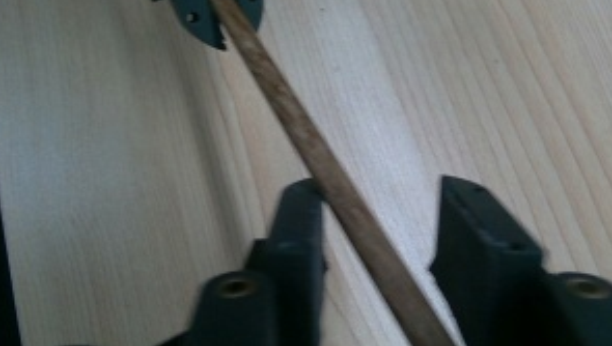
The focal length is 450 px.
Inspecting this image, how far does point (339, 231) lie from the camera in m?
0.171

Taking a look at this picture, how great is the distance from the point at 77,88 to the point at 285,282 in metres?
0.147

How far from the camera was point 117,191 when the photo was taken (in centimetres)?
17.3

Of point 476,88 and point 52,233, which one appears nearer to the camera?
point 52,233

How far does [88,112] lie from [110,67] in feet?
0.069

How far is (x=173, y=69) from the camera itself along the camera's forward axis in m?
0.188

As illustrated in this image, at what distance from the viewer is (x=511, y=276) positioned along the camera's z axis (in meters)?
0.073

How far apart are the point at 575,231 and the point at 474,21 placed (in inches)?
3.98

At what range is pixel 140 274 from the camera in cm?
16.4

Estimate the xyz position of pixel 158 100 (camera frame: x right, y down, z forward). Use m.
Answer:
(-0.058, -0.029, 0.184)

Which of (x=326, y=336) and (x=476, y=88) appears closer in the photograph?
(x=326, y=336)

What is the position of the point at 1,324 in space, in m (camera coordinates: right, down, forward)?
(-0.112, 0.056, 0.172)

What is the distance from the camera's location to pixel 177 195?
0.567 feet

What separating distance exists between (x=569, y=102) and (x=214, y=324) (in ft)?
0.616

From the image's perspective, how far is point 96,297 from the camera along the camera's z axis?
0.530 feet

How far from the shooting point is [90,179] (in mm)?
174

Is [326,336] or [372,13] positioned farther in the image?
[372,13]

